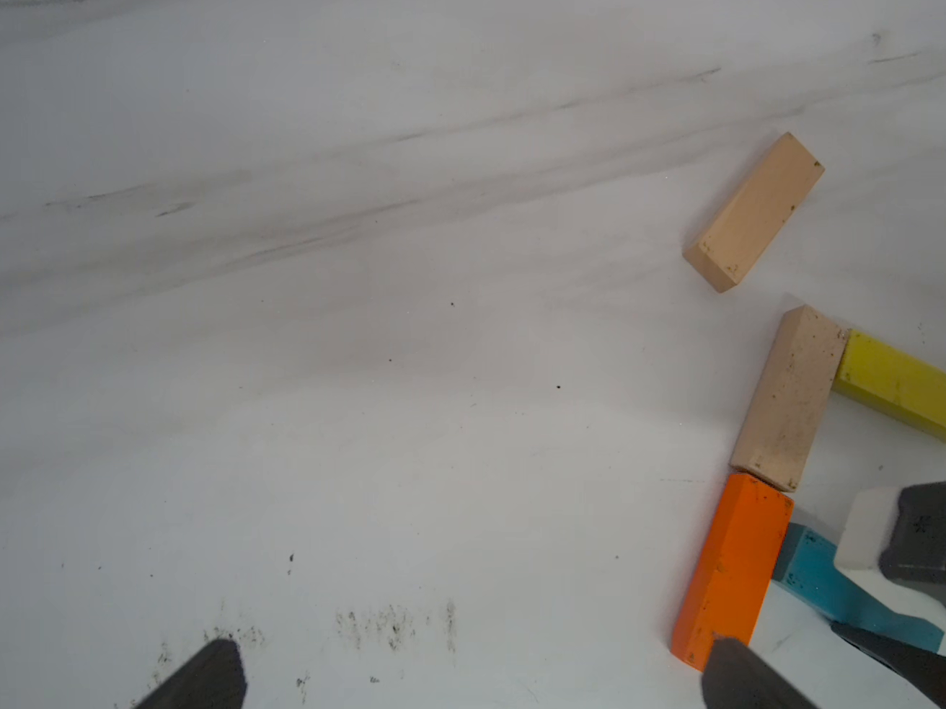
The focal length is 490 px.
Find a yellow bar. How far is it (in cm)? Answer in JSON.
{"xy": [893, 382], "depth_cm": 25.4}
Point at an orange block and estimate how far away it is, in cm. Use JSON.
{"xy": [720, 611], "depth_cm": 22.5}
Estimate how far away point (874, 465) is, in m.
0.26
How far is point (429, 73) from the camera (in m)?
0.25
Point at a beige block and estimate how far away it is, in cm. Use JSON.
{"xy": [773, 446], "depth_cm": 23.8}
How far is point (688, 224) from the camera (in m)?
0.27
